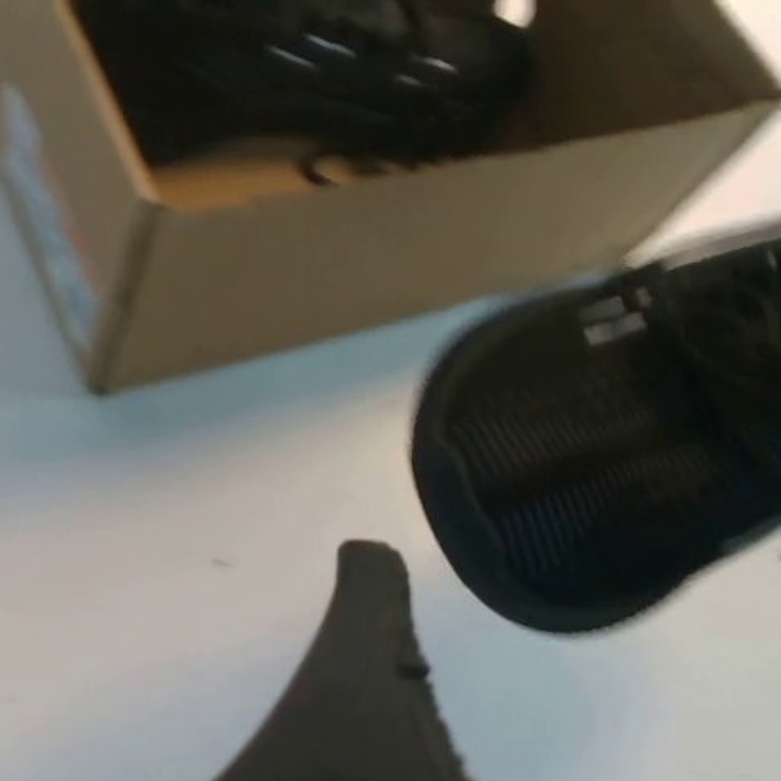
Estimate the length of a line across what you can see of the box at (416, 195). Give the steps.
Real size ≈ 32.0 cm
Endpoints: (9, 195), (689, 195)
Size in pixels = 689 − 9 = 680 px
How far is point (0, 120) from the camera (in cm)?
43.9
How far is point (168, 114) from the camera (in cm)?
46.5
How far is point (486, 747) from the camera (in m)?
0.390
